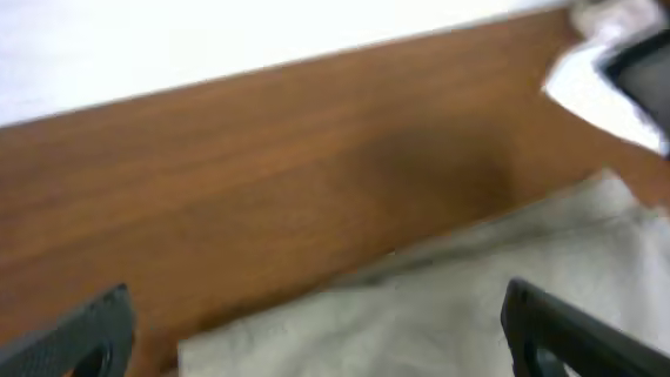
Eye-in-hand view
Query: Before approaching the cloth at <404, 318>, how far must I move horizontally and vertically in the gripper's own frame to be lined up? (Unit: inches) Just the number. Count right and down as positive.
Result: (3.0, 8.1)
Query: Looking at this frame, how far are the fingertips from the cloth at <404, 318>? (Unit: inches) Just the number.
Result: 11.1
